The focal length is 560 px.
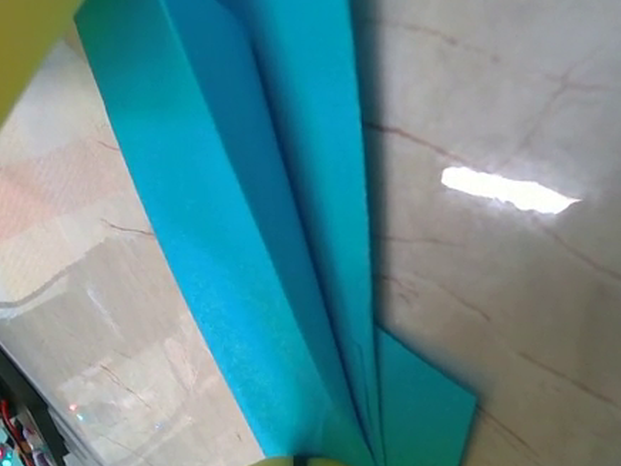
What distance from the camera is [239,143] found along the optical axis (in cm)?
6.4

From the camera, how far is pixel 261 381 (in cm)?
8.5

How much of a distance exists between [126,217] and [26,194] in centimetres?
6.2

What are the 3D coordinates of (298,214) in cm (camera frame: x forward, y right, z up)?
(6.6, -0.1, 0.2)

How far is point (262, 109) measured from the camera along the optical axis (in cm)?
6.2

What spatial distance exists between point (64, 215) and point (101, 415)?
0.112 m

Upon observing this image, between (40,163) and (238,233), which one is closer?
(238,233)

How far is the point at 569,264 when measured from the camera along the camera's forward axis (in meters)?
0.043

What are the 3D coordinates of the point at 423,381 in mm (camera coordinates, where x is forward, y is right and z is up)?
(61, 13, -16)

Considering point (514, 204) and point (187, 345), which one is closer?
point (514, 204)

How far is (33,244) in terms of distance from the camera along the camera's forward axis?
6.61 inches

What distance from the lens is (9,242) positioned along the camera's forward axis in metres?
0.194

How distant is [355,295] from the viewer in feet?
0.208

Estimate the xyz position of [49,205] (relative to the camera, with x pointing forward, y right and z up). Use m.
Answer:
(0.139, -0.065, 0.007)

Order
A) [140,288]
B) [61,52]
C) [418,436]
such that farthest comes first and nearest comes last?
[140,288] > [61,52] > [418,436]

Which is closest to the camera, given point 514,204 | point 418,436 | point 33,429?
point 514,204

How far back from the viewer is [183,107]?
69 millimetres

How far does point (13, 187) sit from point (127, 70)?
0.101 m

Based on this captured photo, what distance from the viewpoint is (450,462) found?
6.4 centimetres

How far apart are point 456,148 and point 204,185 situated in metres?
0.037

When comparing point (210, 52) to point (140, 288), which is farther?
point (140, 288)

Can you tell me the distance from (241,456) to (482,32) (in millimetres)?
101

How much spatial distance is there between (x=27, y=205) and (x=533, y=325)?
145 mm
